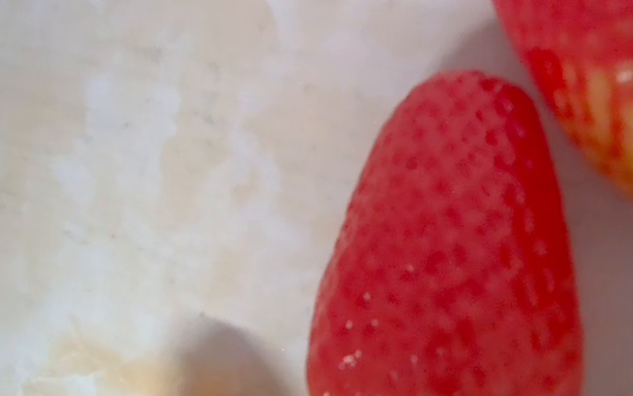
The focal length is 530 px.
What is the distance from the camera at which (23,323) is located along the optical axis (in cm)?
14.9

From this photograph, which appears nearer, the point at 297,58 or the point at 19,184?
the point at 297,58

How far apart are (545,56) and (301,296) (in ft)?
0.210

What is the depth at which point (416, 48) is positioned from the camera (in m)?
0.095

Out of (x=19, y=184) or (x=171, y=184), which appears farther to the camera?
(x=19, y=184)

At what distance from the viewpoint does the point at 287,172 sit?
0.109 meters

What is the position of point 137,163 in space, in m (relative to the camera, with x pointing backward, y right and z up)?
(-0.129, -0.037, 0.007)

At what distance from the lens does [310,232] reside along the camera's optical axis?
0.350 ft

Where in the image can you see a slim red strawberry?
[445, 310]

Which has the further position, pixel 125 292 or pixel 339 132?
pixel 125 292

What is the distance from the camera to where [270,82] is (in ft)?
0.364

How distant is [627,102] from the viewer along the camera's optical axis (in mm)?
56

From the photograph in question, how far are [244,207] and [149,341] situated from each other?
0.125ft

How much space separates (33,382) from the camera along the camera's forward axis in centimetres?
14.7

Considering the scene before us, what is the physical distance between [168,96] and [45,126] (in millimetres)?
37

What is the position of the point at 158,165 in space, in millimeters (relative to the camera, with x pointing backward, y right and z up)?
(-126, -32, 6)

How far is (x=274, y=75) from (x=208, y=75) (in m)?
0.016

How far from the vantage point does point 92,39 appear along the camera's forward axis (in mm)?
135
